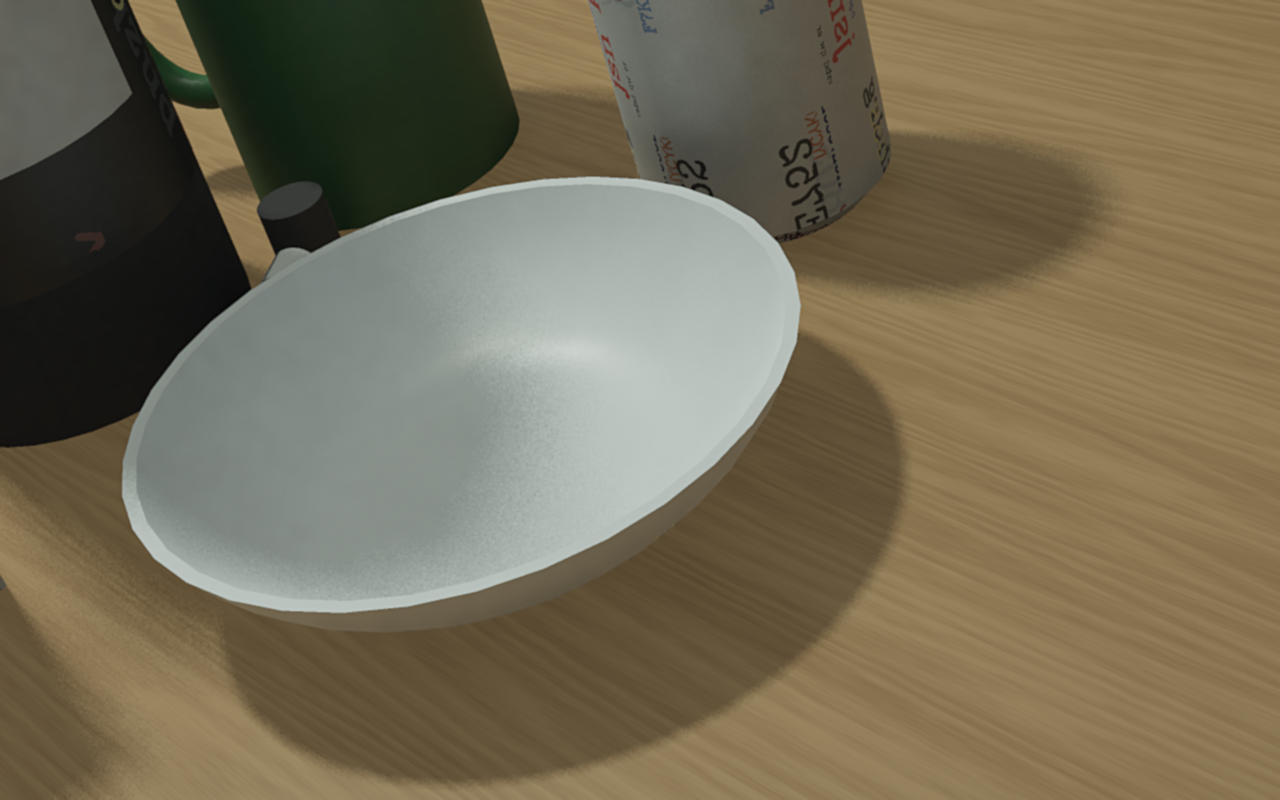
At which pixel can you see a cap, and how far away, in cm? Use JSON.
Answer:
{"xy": [297, 218], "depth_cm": 52.1}

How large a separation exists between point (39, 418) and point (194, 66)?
204 mm

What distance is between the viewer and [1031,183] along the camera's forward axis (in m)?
0.479

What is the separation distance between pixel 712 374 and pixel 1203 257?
11.1cm

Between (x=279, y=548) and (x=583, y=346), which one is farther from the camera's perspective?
(x=583, y=346)

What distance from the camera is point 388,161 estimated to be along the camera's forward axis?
533 millimetres

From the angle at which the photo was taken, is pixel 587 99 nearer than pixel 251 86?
No

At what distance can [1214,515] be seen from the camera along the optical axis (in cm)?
37.4

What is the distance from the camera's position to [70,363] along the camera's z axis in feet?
1.589

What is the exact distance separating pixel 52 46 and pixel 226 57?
75 mm

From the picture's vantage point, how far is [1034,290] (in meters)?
0.444

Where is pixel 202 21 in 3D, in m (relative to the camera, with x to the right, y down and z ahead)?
(-0.113, -0.098, 0.519)

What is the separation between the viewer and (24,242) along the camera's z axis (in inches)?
18.31

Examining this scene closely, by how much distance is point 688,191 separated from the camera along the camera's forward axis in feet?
1.475

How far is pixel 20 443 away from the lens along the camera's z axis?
0.497 metres

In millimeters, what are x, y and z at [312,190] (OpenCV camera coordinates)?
(-86, -55, 529)

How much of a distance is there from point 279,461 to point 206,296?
76 millimetres

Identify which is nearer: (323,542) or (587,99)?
(323,542)
